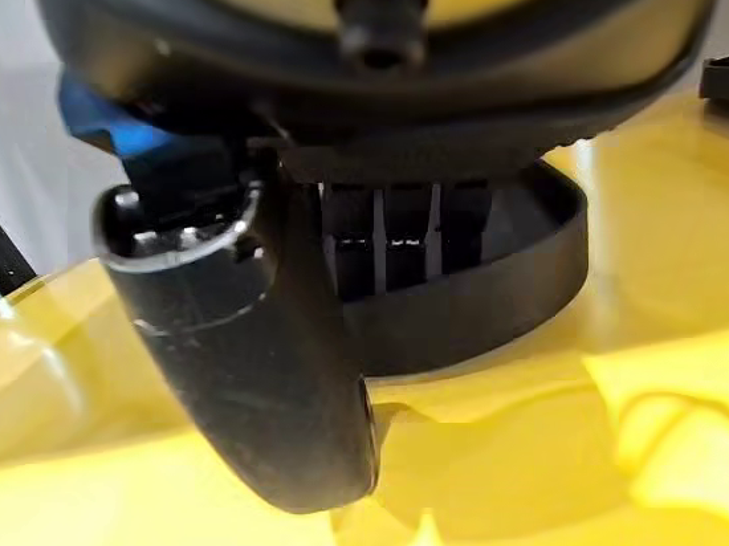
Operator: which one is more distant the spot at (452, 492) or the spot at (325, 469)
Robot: the spot at (452, 492)
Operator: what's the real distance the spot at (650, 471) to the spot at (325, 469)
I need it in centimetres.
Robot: 7.8 cm
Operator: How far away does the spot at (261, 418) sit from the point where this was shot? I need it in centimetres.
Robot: 6.5 cm
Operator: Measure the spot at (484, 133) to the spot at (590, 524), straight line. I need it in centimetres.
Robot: 8.7 cm
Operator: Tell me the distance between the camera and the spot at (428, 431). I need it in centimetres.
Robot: 12.0 cm
